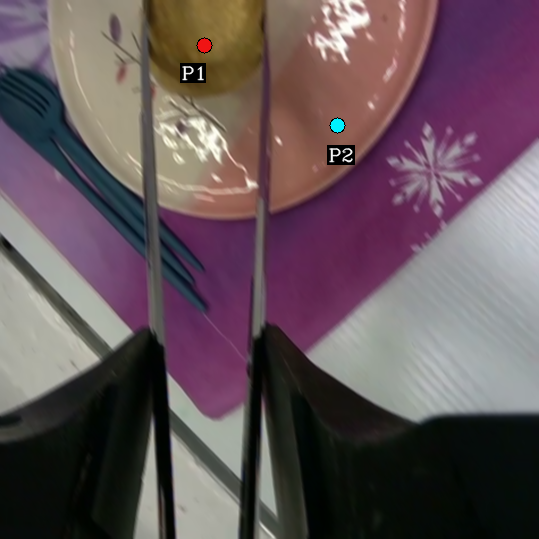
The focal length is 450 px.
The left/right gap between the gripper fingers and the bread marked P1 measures 0.4 cm left.
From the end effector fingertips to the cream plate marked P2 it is 13.4 cm.
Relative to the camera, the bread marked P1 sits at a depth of 20.2 cm.
